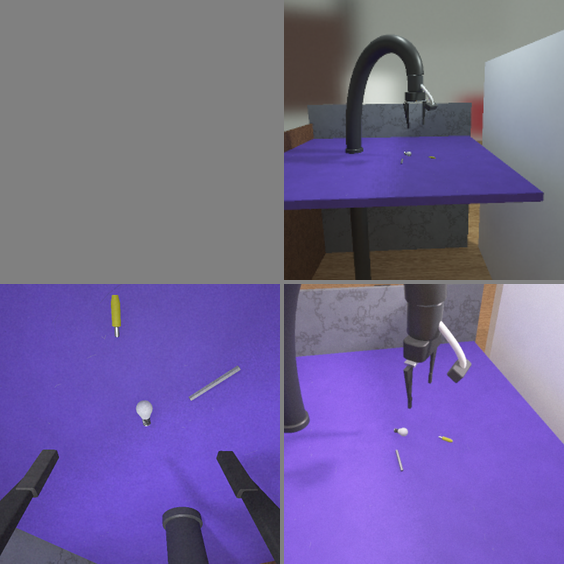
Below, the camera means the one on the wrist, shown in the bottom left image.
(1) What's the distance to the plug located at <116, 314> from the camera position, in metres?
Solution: Approx. 0.189 m
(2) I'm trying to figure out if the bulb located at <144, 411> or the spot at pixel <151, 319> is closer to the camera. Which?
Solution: The spot at pixel <151, 319>
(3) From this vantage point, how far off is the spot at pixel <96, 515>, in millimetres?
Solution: Approx. 434 mm
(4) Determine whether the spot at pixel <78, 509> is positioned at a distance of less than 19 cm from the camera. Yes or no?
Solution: No
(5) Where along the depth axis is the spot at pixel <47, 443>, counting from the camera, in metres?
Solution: Approx. 0.309 m
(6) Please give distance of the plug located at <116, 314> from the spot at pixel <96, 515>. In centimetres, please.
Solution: Approx. 42.2 cm
